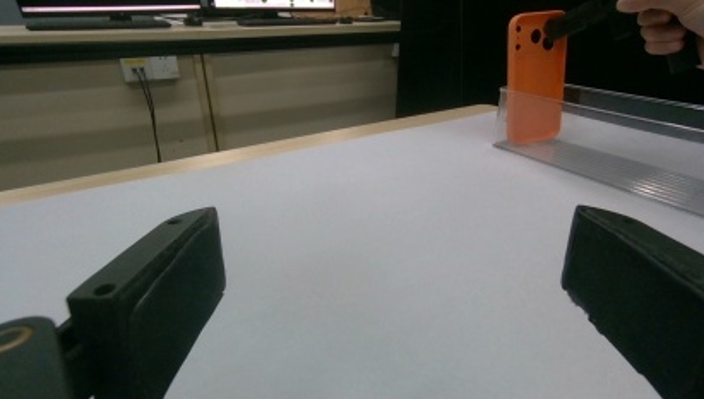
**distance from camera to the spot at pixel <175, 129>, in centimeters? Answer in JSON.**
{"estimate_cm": 135.3}

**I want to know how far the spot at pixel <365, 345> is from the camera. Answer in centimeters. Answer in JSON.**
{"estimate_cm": 19.6}

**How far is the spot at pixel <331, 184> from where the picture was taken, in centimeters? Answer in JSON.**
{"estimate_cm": 36.5}

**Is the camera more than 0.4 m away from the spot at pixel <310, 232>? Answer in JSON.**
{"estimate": false}

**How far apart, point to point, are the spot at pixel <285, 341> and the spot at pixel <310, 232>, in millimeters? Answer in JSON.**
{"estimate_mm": 106}

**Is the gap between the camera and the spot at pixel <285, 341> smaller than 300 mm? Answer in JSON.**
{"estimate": true}

